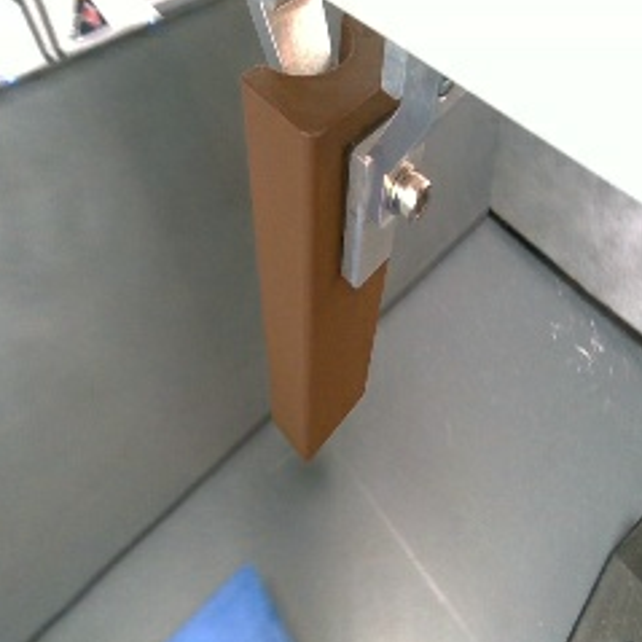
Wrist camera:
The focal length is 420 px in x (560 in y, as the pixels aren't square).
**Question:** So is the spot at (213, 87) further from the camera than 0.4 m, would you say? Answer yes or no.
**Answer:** No.

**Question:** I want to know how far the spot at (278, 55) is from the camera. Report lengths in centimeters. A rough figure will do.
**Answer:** 13 cm.

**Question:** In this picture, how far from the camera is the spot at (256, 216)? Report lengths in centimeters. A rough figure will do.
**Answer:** 15 cm.

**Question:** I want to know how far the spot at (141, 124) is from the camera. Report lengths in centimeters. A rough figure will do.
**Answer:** 26 cm.

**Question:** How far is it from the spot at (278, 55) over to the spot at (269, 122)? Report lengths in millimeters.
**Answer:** 20 mm.

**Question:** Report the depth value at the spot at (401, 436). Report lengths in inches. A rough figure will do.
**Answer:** 13 in.

